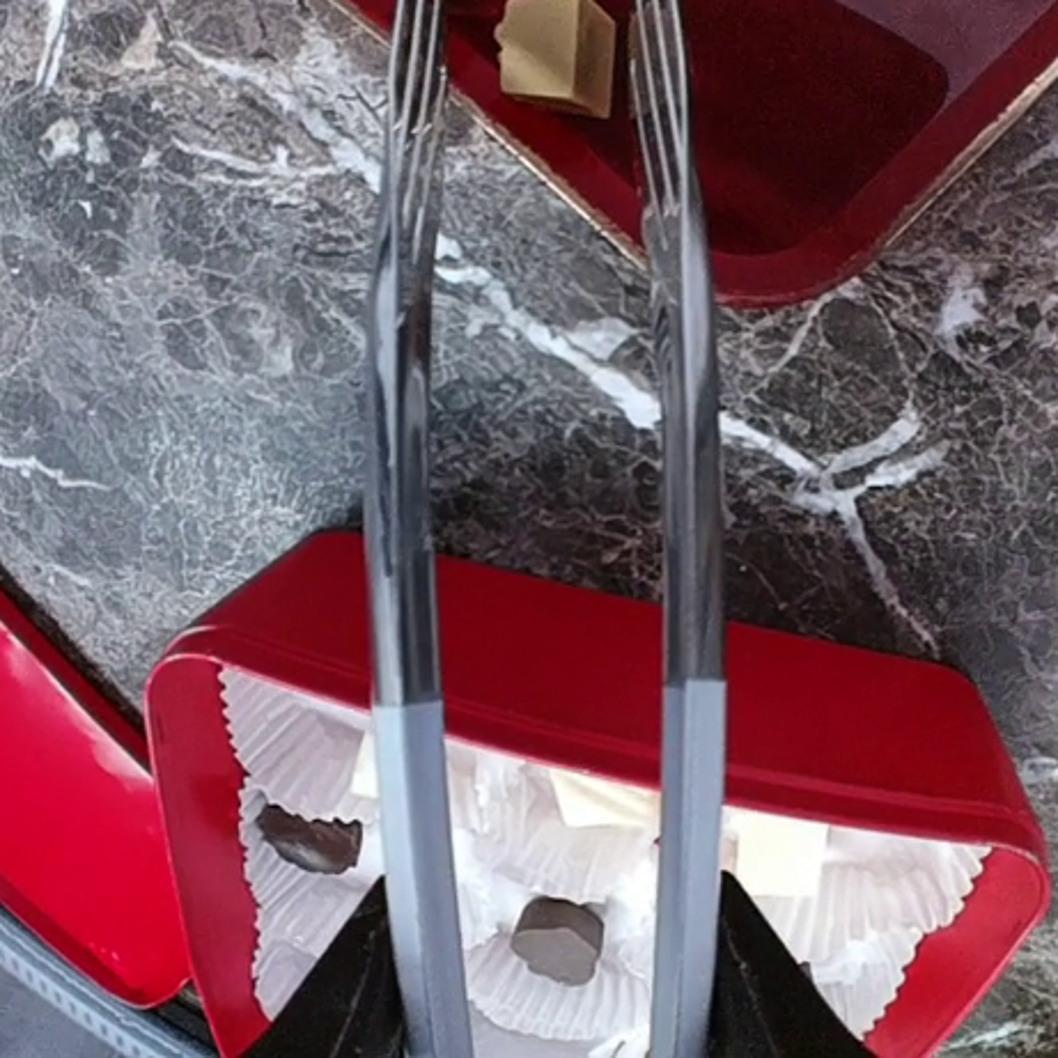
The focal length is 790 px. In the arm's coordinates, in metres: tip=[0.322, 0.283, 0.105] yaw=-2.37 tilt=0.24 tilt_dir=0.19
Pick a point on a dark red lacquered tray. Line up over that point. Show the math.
Dark red lacquered tray: pixel (857, 81)
Spot straight below the gripper: (598, 753)
Error right in the picture: about 0.042 m
Error up in the picture: about 0.117 m
Picture right, in the arm's axes = (cos(yaw), sin(yaw)) = (cos(-2.37), sin(-2.37)) = (-0.717, -0.697)
Picture up, in the arm's axes = (-sin(yaw), cos(yaw)) = (0.697, -0.717)
Move = error right * picture right + error up * picture up = 0.042 * (-0.717, -0.697) + 0.117 * (0.697, -0.717) = (0.051, -0.113) m
Target = tip + move = (0.322, 0.283) + (0.051, -0.113) = (0.373, 0.170) m
Length of the move = sqrt(0.051^2 + (-0.113)^2) = 0.124 m
Lined up before the move (within 0.02 m)? 0.124 >= 0.02, so no
